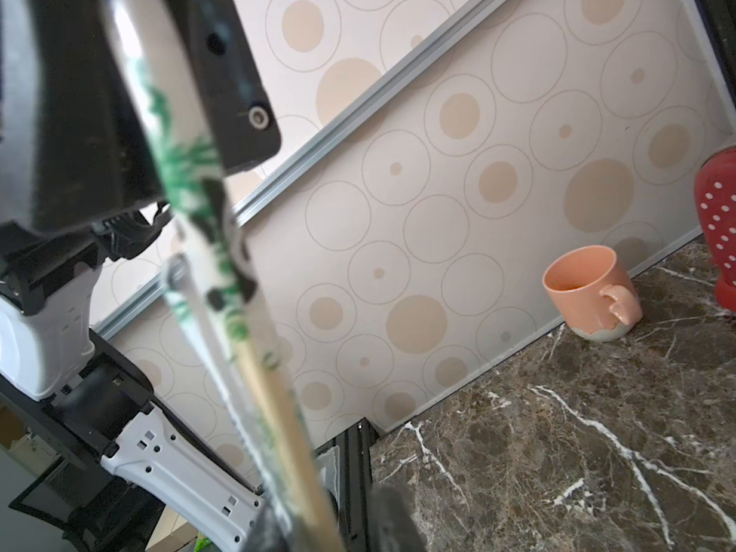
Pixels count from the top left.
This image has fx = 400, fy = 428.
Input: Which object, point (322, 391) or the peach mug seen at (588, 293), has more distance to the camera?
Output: Point (322, 391)
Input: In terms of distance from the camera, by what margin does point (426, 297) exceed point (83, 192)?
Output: 61.2 cm
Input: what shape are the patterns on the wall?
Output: circles
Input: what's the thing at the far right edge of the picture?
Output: it's a red object with white polka dots, only partly in view.
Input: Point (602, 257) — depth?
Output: 55.6 cm
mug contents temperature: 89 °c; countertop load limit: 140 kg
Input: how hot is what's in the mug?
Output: the mug's contents are at 89 °c.
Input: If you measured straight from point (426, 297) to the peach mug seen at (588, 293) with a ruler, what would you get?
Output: 24.1 cm
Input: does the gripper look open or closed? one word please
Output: closed
